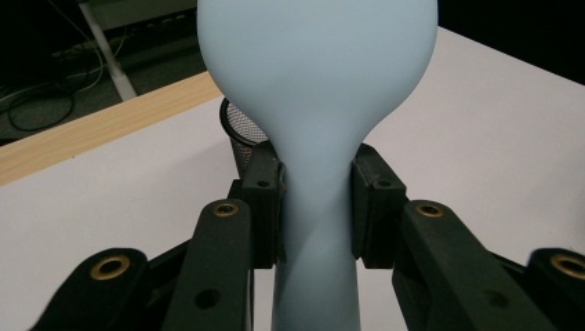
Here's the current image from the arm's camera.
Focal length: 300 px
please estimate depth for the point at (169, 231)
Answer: 0.270 m
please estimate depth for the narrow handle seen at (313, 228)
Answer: 0.090 m
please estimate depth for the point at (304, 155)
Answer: 0.089 m
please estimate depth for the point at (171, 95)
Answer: 0.434 m
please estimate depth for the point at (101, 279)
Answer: 0.055 m
